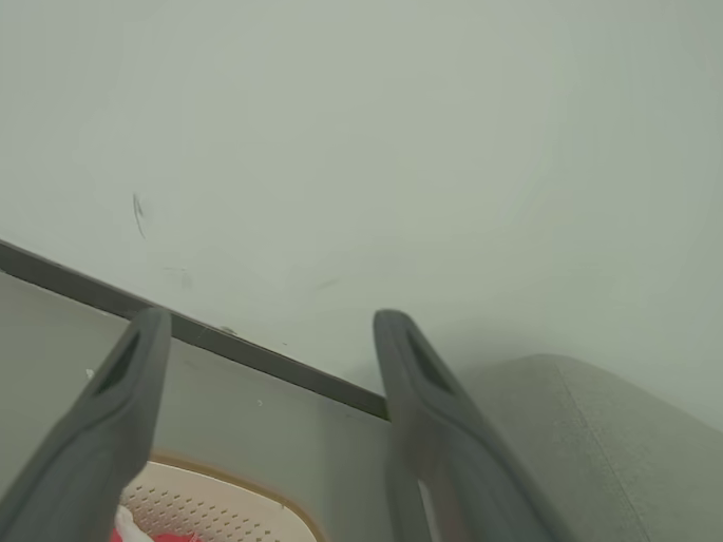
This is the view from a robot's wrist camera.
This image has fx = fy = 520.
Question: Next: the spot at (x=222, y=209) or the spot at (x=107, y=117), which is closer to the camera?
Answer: The nearer one is the spot at (x=107, y=117).

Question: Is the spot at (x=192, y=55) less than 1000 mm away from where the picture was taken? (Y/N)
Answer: Y

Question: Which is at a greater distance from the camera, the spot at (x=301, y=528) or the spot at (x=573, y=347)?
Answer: The farther one is the spot at (x=573, y=347).

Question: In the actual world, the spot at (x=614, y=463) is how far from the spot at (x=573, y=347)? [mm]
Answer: Around 310 mm.

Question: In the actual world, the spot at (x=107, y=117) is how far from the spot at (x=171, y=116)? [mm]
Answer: They're about 69 mm apart.

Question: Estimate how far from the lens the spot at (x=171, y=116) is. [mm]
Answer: Roughly 521 mm.

